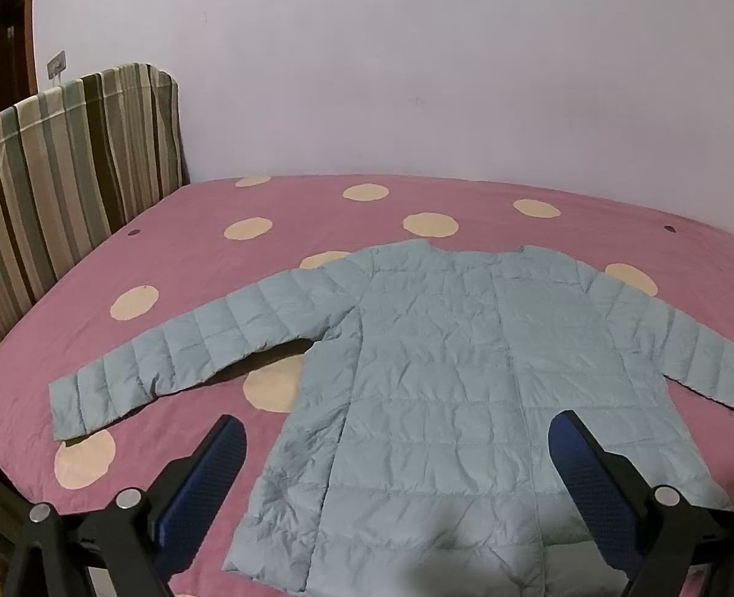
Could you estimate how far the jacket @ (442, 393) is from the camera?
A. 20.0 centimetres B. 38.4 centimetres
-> B
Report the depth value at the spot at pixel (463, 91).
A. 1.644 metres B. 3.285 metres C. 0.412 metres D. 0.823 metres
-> D
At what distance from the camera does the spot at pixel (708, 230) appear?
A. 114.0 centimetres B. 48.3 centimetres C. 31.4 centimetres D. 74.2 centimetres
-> D
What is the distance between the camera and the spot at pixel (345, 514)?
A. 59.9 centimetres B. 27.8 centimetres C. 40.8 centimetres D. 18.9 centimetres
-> B
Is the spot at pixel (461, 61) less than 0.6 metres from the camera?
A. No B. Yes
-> A
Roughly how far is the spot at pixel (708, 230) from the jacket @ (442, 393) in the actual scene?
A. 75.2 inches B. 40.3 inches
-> B
